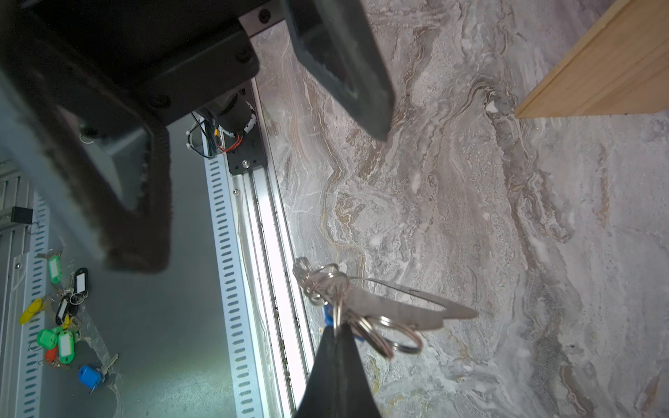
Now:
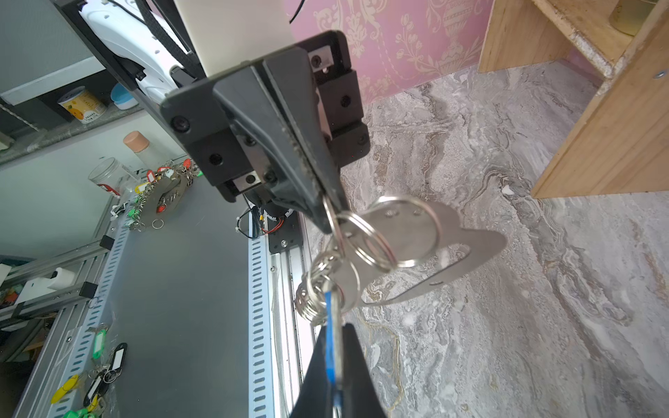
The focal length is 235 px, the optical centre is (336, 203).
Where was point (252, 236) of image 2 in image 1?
[208, 155]
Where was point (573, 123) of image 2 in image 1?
[582, 24]
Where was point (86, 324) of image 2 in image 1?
[33, 250]
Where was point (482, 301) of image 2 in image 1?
[445, 223]
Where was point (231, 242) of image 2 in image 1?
[184, 161]
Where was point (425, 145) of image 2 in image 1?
[411, 44]
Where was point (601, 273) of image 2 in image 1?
[558, 197]
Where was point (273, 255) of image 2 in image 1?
[234, 176]
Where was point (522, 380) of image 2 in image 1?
[467, 288]
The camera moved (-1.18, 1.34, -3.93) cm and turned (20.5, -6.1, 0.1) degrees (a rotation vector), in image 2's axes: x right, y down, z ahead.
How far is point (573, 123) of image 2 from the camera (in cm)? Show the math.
Same point in image 1: (582, 24)
Lens distortion: small, but non-square pixels can throw off triangulation
Estimated depth: about 48.0 cm
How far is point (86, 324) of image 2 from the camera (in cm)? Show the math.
Same point in image 1: (33, 250)
Lens distortion: small, but non-square pixels can throw off triangulation
Estimated depth: about 49.1 cm
